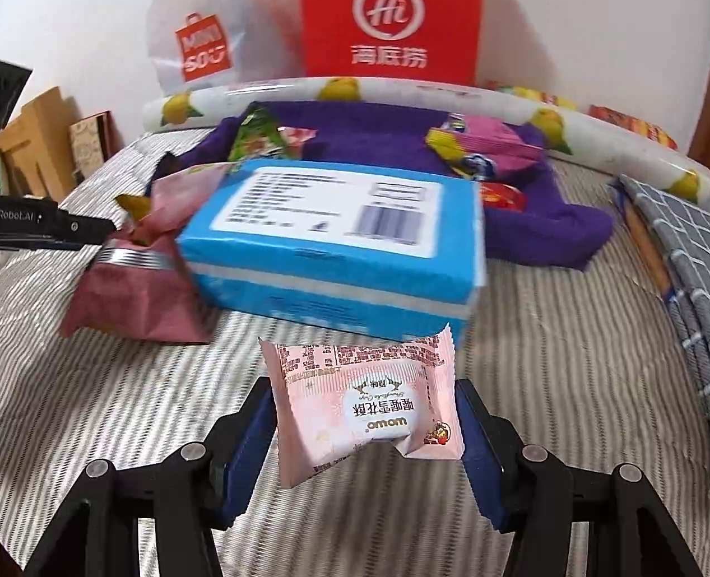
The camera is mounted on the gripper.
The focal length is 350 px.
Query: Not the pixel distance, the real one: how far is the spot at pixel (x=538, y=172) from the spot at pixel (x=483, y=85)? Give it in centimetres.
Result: 29.2 centimetres
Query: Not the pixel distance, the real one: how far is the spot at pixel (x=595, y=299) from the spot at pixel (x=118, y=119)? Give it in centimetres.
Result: 95.2 centimetres
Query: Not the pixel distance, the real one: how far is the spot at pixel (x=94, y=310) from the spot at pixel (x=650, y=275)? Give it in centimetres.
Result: 41.6 centimetres
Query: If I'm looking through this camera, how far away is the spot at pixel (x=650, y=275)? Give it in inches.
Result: 8.8 inches
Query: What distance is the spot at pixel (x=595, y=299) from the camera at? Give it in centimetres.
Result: 20.6 centimetres
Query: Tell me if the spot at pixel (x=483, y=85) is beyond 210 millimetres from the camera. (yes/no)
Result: Yes
